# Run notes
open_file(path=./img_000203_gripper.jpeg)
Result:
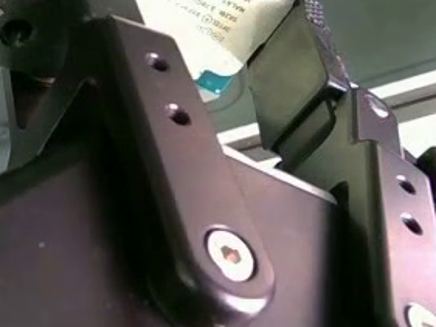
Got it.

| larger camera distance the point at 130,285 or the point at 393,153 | The point at 393,153. |
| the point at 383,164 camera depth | 5 inches. |
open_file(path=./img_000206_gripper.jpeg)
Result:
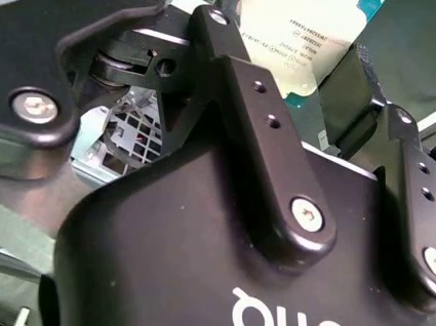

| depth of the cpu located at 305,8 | 6 inches. |
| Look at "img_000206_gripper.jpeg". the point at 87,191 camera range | 3 inches. |
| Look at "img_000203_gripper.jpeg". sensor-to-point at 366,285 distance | 4 inches. |
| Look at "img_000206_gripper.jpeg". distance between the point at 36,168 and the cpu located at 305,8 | 5 inches. |
